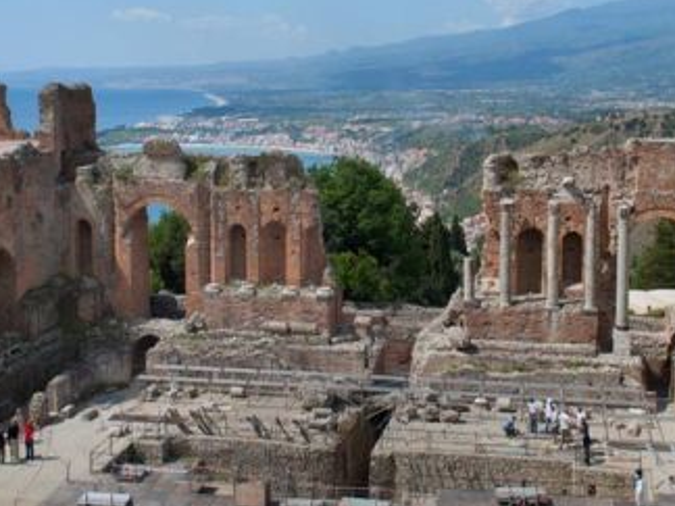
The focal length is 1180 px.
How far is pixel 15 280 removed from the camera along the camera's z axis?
34416 millimetres

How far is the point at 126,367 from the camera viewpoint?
34.5 meters

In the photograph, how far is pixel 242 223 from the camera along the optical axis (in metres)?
35.4

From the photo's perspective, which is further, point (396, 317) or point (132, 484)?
point (396, 317)

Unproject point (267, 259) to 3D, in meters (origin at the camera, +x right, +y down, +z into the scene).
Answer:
(-2.10, 0.18, 35.73)

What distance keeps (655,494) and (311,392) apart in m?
9.52

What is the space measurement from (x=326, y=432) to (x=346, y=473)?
1.10m

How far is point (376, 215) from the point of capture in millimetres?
51727

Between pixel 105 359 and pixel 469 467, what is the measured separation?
502 inches

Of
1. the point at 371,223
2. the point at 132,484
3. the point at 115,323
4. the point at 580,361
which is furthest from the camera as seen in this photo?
the point at 371,223

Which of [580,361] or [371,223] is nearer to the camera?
[580,361]

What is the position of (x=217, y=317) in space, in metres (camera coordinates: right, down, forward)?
(-3.49, 1.88, 34.67)

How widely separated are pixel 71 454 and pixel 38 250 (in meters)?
9.56

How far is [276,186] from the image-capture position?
115 feet

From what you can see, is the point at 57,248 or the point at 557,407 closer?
the point at 557,407

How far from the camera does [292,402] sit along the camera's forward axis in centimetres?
3024

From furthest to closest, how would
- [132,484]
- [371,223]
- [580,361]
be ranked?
[371,223] > [580,361] > [132,484]

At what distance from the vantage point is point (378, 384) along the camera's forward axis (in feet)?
104

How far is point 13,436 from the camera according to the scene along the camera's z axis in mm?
28974

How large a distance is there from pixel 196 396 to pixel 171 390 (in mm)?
760

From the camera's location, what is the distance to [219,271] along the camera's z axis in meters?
35.2

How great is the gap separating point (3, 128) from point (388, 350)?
16506mm

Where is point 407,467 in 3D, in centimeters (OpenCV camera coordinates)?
(155, 473, 2613)
